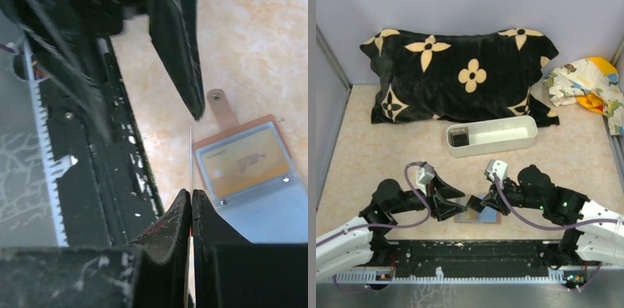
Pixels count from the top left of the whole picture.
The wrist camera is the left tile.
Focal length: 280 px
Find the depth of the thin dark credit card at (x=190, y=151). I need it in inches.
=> 13.1in
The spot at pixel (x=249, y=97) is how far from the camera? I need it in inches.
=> 12.8in
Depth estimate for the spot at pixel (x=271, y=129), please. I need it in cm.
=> 29.6cm
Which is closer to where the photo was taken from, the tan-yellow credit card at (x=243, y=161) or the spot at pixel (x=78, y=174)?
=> the tan-yellow credit card at (x=243, y=161)
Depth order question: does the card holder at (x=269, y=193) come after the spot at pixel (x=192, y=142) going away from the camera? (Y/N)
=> N
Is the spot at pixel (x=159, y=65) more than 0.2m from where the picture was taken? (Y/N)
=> Y
